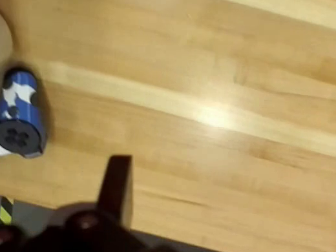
Range to the game controller seen at (21,113)?
A. 5 inches B. 10 inches C. 18 inches

C

Guess how far pixel (201,92) is from the lens.
A. 31 inches B. 19 inches

B

When you look at this picture and think about how far things are from the camera, which would you say is nearer, pixel (249,201) or pixel (10,110)?
A. pixel (249,201) B. pixel (10,110)

B

Pixel (249,201) is how far from the game controller seen at (21,113)?
A. 11 inches B. 20 inches C. 6 inches

A

For pixel (68,132) and pixel (220,29), whose distance to the camera is larger?
A. pixel (220,29) B. pixel (68,132)

B

Is pixel (239,161) less than 14 inches from the camera?
A. No B. Yes

A

From the camera, how far is pixel (67,99)?
A. 9 inches B. 20 inches C. 13 inches

B

Estimate how far pixel (68,132) lies from pixel (220,29) in the physical scene.
A. 2 inches B. 1 inch C. 8 inches D. 4 inches

C

